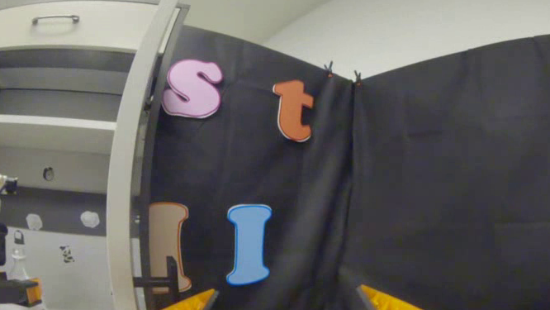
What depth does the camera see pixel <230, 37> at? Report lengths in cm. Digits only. 98.3
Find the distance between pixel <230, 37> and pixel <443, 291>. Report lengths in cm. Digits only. 129.1
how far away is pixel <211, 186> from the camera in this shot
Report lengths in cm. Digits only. 79.1
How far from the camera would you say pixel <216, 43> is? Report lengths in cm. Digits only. 93.4
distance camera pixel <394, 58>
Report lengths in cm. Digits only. 119.9
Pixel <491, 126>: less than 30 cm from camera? no
